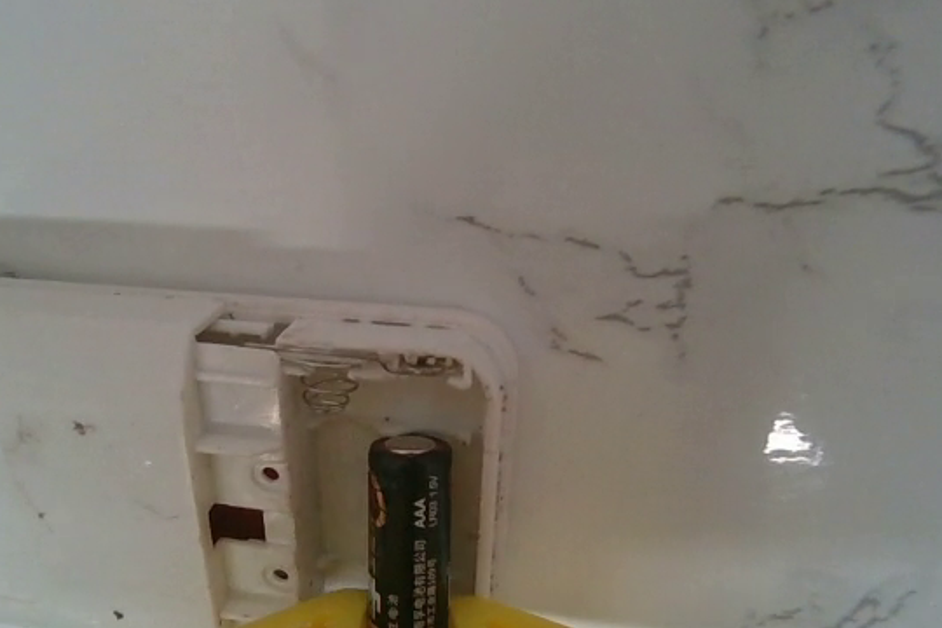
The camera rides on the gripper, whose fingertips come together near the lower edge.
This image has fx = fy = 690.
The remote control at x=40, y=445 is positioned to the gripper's left.
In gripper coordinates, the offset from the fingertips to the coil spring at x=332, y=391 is 9 mm to the left, 35 mm up and 2 mm forward.
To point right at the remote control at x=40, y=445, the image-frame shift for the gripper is up.
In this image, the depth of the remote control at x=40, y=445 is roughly 85 mm.
